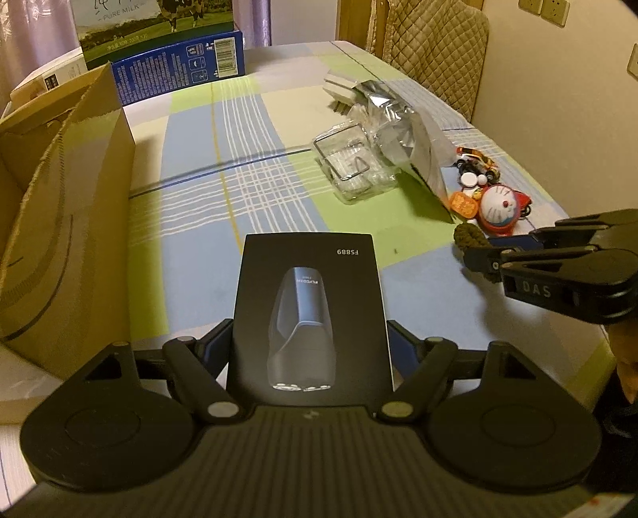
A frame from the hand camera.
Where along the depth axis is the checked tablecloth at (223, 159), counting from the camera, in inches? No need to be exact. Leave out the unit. 13
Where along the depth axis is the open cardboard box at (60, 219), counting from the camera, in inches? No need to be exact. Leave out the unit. 5
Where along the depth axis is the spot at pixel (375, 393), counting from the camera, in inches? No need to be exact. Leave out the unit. 5
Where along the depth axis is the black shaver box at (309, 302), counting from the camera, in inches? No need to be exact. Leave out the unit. 6
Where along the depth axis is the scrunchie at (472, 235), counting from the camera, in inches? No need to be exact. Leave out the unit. 8
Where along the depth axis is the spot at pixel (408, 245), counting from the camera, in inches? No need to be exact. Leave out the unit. 10
